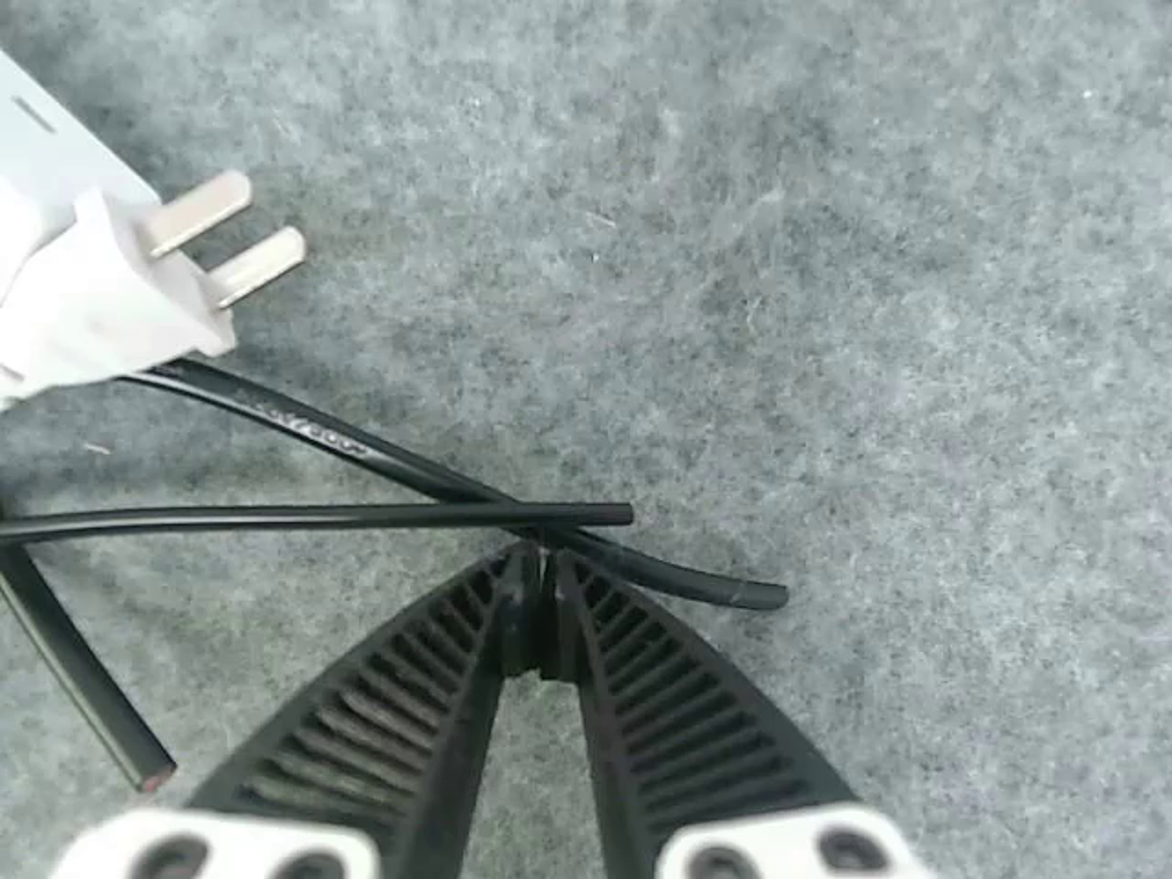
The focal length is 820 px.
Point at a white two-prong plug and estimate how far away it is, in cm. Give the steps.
Location: (107, 303)
Edge pixels: (122, 201), (161, 362)
Apparent size = √((161 - 122)² + (362 - 201)²) = 166 px
Physical size ≈ 2.0 cm
Depth = focal length × physical size / apparent size = 820 × 2.0 / 166 = 9.9 cm
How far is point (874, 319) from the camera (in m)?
0.147
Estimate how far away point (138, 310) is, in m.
0.102
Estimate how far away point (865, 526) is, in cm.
14.5
